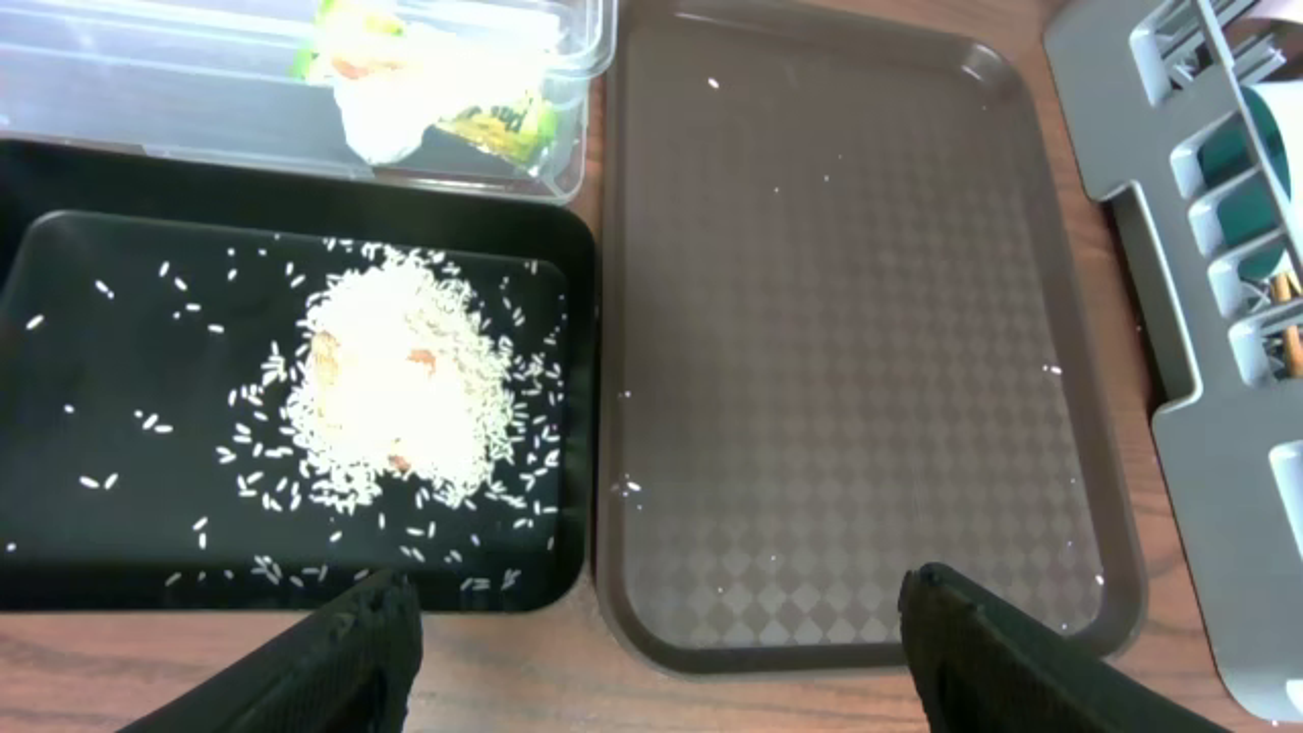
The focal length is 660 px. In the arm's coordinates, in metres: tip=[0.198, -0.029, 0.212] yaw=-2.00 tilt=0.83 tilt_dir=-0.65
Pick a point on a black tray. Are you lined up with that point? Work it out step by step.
Black tray: at (110, 214)
Where the gripper would land if lowered vertically: (542, 606)
Error right in the picture ≈ -0.214 m
Error up in the picture ≈ 0.174 m
Picture right, in the arm's axes = (cos(yaw), sin(yaw)) = (cos(-2.00), sin(-2.00)) = (-0.416, -0.909)
Picture up, in the arm's axes = (-sin(yaw), cos(yaw)) = (0.909, -0.416)
Move = error right · picture right + error up · picture up = -0.214 · (-0.416, -0.909) + 0.174 · (0.909, -0.416) = (0.247, 0.122) m
New position = tip + move = (0.198, -0.029) + (0.247, 0.122) = (0.445, 0.093) m
Length of the move = √(0.247² + 0.122²) = 0.275 m
Lined up (within 0.02 m)? 0.275 ≥ 0.02, so no
